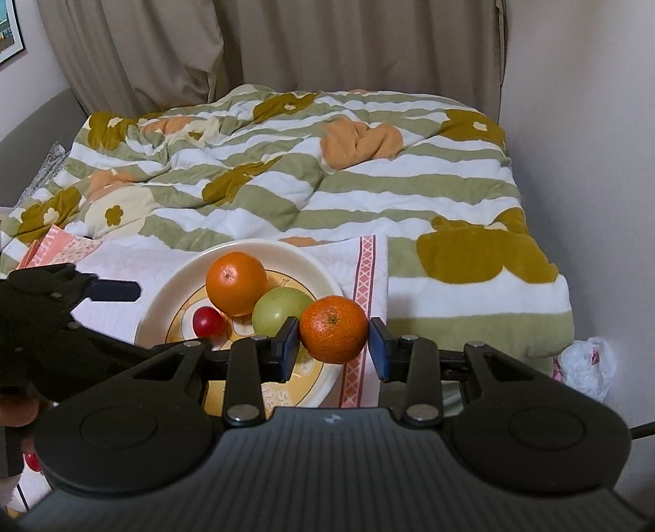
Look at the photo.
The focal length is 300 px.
Question: What's the camera depth reading for the cream plate at (x=163, y=303)? Round it.
Answer: roughly 11 inches

Question: Which lies at the greater depth: the small red fruit at (x=208, y=321) or the mandarin at (x=333, y=330)?
Answer: the small red fruit

Question: distance from the striped green floral quilt at (x=328, y=172) to the small red fruit at (x=208, y=321)? Round it.
Answer: roughly 22 inches

Question: Does the green fruit at (x=277, y=309) sit beyond the 4.4 inches mark from the camera? Yes or no?
Answer: yes

Question: does the striped green floral quilt at (x=328, y=172) exceed 60 inches in distance from the camera
Yes or no?
Answer: no

Question: Find the depth of the surface at (x=542, y=308). Round it.
Answer: roughly 13 inches

Question: the camera and the surface at (x=294, y=190) less than 50 inches apart? Yes or no?
Answer: yes

Question: What depth does the camera see the surface at (x=177, y=174) at? Round it.
Answer: roughly 32 inches

